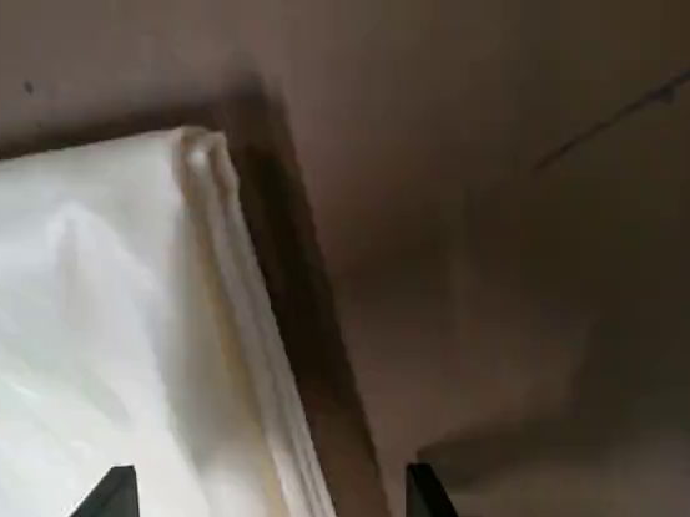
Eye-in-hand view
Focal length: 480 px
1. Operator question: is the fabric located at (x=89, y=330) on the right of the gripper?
Nope
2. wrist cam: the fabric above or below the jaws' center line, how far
About 1.9 in up.
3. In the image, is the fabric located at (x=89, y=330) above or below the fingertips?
The fabric located at (x=89, y=330) appears above the fingertips in the image.
